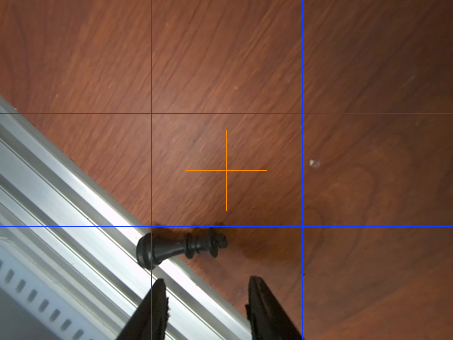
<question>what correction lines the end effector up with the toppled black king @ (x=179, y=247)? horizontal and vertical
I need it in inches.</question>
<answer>left by 0.7 inches; up by 0.3 inches</answer>
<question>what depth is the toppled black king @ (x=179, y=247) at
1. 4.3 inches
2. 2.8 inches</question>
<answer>1.</answer>
